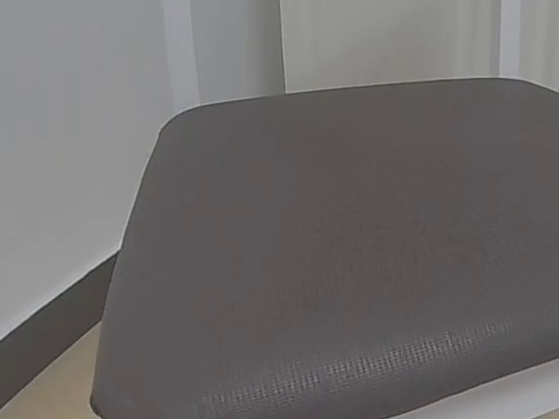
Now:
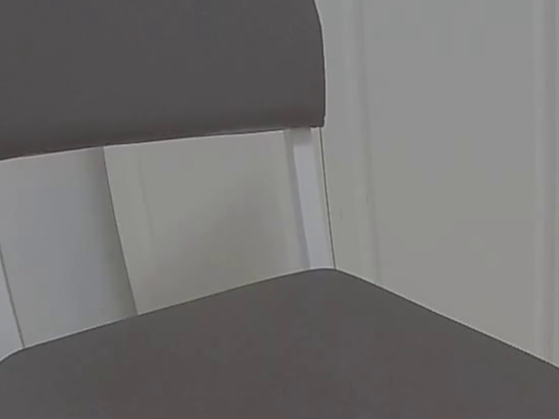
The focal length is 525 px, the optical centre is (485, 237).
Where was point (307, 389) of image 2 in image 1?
[530, 165]
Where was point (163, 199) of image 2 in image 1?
[334, 4]
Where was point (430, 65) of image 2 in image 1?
out of view
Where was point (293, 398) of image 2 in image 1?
[517, 170]
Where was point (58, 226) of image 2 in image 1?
[215, 27]
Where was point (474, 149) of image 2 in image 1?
out of view
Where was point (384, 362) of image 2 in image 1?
out of view
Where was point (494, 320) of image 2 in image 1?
out of view
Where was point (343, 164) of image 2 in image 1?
out of view
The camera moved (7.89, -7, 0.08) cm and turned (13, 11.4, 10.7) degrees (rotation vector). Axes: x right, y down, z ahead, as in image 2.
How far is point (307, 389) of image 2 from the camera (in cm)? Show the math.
In image 1: (530, 165)
Lens distortion: too large to triangulate
Depth ~ 33.2 cm
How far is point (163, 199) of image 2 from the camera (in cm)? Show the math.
In image 1: (334, 4)
Lens distortion: too large to triangulate
Depth ~ 78.4 cm
